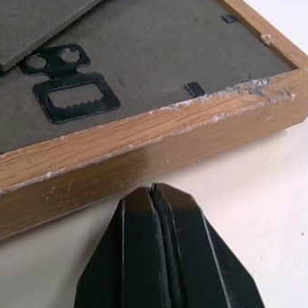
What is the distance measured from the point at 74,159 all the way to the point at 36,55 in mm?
50

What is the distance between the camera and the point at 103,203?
105mm

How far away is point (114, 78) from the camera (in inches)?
4.54

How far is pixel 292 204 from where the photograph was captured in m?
0.126

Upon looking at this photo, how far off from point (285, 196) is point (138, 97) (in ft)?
0.201

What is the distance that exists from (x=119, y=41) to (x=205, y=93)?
1.41 inches

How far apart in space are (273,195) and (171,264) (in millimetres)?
73

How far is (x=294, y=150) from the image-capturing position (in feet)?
0.471

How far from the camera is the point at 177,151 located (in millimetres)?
104

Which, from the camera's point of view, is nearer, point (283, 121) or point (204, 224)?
point (204, 224)

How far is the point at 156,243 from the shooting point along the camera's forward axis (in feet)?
0.225

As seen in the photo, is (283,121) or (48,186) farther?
(283,121)

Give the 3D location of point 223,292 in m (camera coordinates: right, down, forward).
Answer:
(0.012, 0.023, 0.062)

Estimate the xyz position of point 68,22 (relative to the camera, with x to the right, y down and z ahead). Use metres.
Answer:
(-0.029, -0.044, 0.122)

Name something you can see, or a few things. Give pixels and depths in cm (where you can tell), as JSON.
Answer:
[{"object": "thin stand panel", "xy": [2, 1], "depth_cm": 12.0}, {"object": "small metal hanger", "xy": [66, 94]}]

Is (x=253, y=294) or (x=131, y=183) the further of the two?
(x=131, y=183)

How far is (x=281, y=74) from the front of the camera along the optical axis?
0.411 feet

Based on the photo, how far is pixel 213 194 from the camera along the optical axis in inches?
4.85
